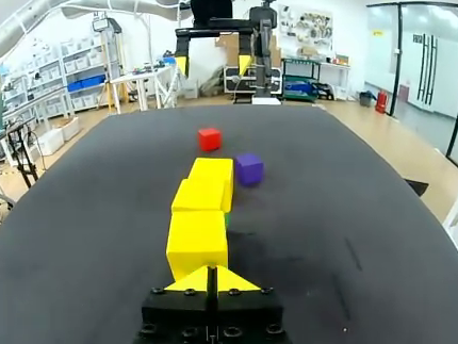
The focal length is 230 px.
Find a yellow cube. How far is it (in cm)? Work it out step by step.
Position in the image: (196, 242)
Edges: (167, 246), (226, 246)
Span in pixels = 226 - 167 = 59 px
Physical span ≈ 2.9 cm
Depth = focal length × physical span / span in pixels = 230 × 2.9 / 59 = 11.3 cm
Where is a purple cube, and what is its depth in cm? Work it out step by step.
Position in the image: (248, 164)
Edges: (249, 153), (249, 185)
Span in pixels = 185 - 153 = 32 px
Physical span ≈ 4.3 cm
Depth = focal length × physical span / span in pixels = 230 × 4.3 / 32 = 30.9 cm
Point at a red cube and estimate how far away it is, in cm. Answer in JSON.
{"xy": [208, 135], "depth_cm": 37.5}
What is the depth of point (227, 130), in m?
0.460
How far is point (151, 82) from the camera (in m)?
3.422
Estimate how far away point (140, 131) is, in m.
0.484
